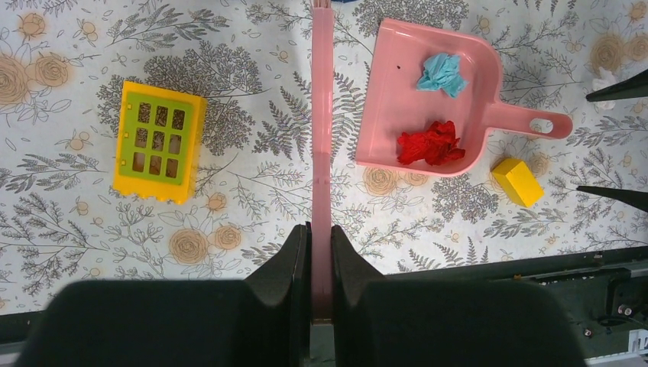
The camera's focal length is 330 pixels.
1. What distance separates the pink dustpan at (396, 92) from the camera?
0.341 metres
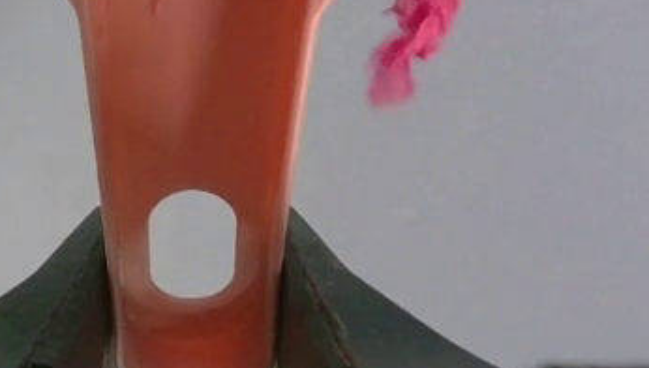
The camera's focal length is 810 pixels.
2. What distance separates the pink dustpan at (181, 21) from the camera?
0.087 metres
